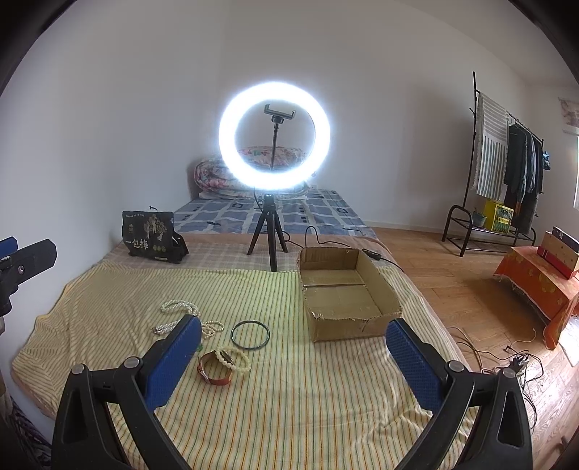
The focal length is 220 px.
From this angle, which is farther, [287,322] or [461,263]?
[461,263]

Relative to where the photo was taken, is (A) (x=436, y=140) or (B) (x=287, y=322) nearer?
(B) (x=287, y=322)

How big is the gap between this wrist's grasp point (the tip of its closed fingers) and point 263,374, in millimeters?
236

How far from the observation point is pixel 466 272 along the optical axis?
48.97 inches

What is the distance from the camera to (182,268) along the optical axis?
21.40 inches

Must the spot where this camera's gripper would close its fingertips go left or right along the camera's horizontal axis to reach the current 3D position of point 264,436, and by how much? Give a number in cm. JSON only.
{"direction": "left", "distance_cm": 3.6}

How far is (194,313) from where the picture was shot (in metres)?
0.401

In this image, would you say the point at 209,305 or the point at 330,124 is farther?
the point at 330,124

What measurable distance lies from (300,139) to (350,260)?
140.2cm

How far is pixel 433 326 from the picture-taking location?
38.8 centimetres

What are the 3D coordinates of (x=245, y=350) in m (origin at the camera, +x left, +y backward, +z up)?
(0.077, -0.345, -0.167)

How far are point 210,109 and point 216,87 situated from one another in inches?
9.76

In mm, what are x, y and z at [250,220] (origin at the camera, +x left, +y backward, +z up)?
(184, -968, 136)

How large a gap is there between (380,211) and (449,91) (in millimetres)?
1482

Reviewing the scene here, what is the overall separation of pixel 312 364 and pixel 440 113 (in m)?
2.256

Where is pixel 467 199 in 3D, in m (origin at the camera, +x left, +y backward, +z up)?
(-1.579, -1.502, 0.468)

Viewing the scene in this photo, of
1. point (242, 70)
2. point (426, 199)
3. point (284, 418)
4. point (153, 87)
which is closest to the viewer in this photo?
point (284, 418)

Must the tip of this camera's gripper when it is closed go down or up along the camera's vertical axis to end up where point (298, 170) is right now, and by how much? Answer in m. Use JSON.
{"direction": "up", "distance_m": 0.233}

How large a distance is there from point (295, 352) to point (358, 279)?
27.2 cm

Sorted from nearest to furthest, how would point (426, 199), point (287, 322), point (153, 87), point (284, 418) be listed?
1. point (284, 418)
2. point (287, 322)
3. point (153, 87)
4. point (426, 199)

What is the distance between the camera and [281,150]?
123.9 centimetres

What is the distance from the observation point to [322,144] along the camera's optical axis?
486 millimetres

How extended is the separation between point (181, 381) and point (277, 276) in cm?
34.6

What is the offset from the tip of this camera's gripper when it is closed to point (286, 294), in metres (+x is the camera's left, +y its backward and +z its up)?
(0.012, -0.358, -0.060)

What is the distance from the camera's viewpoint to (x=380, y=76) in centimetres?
132.2

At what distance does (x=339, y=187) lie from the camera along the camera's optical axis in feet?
5.939

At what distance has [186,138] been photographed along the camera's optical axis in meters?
1.119
